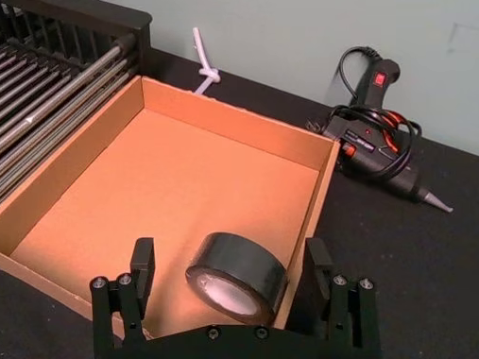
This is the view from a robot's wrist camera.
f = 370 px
Prompt: Not the length, the width: how wide is the silver tape? Tell me briefly.
Response: Somewhere near 5.4 cm.

Prompt: How far away does the silver tape sit from the point where this was shot? Tell me briefly.
Response: Looks like 20.2 cm.

